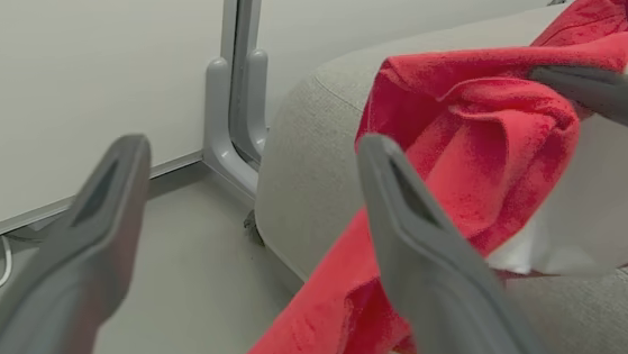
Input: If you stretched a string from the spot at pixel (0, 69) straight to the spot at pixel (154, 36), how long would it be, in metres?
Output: approx. 0.202 metres
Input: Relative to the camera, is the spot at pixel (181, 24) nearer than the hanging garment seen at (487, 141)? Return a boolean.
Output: false
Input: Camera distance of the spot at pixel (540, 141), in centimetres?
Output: approx. 18.0 centimetres
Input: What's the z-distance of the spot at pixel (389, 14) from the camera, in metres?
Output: approx. 1.056 metres
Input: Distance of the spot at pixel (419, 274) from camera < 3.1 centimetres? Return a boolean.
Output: false
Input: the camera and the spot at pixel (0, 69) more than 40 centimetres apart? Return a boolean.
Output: true
